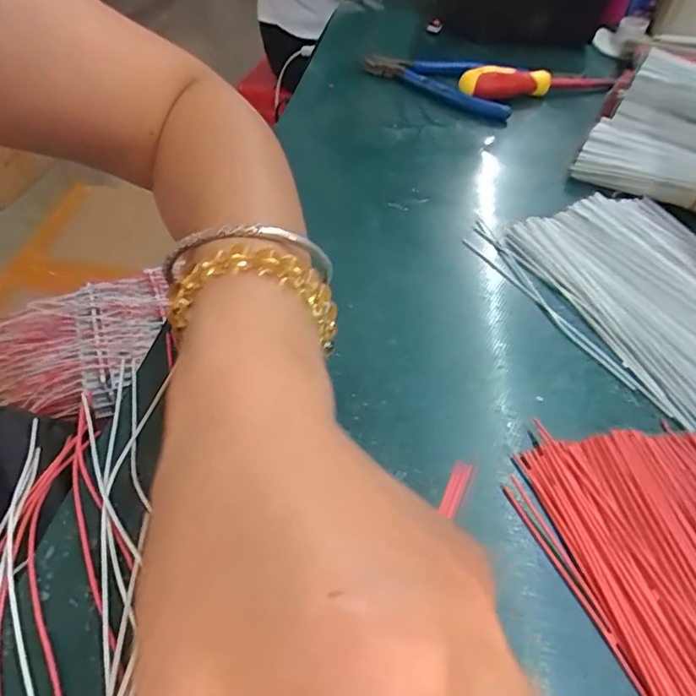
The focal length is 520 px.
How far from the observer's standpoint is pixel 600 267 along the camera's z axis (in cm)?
27.3

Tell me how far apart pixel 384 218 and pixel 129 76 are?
150 mm

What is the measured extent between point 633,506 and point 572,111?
1.075 feet

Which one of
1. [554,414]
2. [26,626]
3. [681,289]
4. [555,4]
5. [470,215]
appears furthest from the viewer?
[555,4]

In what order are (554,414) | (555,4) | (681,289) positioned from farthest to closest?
1. (555,4)
2. (681,289)
3. (554,414)

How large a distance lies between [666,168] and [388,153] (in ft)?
0.572

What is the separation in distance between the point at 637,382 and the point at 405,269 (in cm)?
12.4

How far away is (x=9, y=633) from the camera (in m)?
0.151

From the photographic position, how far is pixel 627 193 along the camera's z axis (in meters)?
0.321

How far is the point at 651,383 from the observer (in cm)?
22.9

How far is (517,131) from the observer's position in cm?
38.5

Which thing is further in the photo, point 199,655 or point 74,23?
point 74,23

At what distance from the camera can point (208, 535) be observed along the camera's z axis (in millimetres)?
102

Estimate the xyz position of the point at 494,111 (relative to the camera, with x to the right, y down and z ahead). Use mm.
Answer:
(111, -180, 392)

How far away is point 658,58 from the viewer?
307mm

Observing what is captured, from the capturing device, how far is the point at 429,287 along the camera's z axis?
0.879 feet

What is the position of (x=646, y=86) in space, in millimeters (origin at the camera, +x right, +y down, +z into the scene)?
(182, -159, 315)

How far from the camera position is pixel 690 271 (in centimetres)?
26.5

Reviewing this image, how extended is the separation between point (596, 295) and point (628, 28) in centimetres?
29.4

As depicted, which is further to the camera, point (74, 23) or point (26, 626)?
point (74, 23)

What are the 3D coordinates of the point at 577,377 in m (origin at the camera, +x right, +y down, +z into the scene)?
(0.103, 0.013, 0.233)

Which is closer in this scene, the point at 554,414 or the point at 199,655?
the point at 199,655

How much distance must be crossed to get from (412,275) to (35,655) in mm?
219
